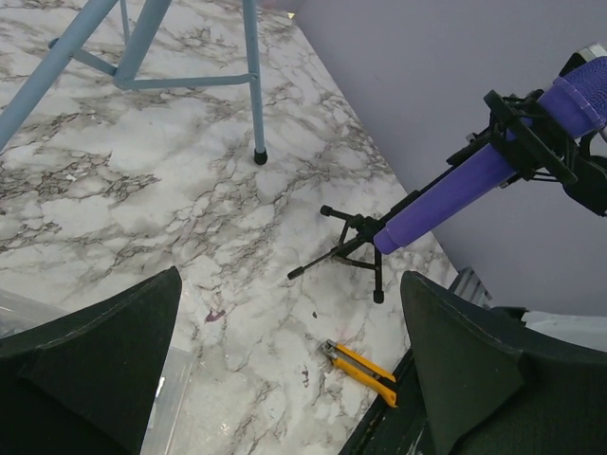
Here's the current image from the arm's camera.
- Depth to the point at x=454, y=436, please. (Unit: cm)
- 9.7 centimeters.
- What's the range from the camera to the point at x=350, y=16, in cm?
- 84.3 centimeters.
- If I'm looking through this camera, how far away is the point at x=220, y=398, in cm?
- 36.3 centimeters.
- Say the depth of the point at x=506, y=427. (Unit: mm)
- 72 millimeters.
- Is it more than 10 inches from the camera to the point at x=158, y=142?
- Yes.
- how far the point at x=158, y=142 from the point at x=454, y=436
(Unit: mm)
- 450 millimeters.
